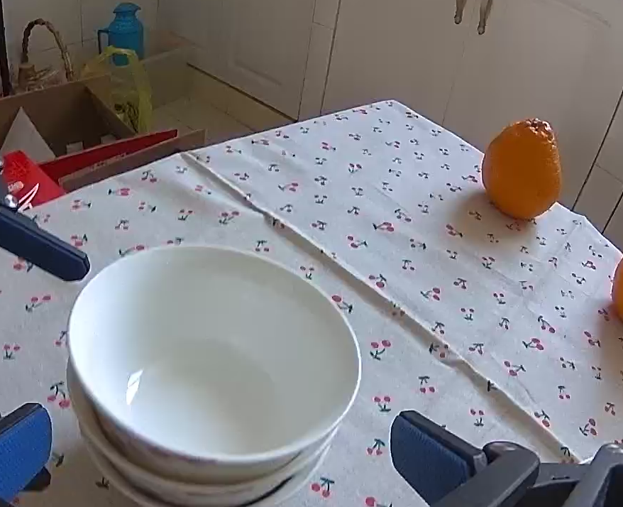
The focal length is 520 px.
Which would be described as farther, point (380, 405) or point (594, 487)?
point (380, 405)

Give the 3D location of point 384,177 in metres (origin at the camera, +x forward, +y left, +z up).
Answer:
(0.485, -0.069, 0.070)

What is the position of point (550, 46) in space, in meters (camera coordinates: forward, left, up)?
(0.956, -0.507, 0.425)

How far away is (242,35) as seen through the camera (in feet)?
5.143

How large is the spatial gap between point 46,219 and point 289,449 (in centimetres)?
29.0

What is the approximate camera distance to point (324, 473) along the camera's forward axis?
0.251 metres

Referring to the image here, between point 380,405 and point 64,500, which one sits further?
point 380,405

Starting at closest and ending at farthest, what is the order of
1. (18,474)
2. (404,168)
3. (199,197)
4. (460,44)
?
(18,474)
(199,197)
(404,168)
(460,44)

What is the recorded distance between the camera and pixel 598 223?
3.355 feet

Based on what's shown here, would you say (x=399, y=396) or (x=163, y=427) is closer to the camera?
(x=163, y=427)

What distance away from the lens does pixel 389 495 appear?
9.77 inches

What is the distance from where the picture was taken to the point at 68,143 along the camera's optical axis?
107.9cm

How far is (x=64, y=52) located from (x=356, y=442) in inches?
54.41

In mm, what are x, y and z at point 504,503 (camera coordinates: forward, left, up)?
(78, -34, -40)

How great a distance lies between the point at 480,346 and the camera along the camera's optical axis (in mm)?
344

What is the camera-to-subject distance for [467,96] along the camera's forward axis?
114.3 centimetres

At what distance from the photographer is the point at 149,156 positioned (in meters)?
0.829

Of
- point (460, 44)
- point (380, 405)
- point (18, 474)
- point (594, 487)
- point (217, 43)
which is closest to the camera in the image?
point (594, 487)

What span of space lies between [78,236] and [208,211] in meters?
0.099

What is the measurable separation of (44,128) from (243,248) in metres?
0.875

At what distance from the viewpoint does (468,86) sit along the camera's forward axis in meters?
1.131

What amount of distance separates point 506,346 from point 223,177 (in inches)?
10.23

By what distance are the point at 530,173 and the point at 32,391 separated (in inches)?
16.72
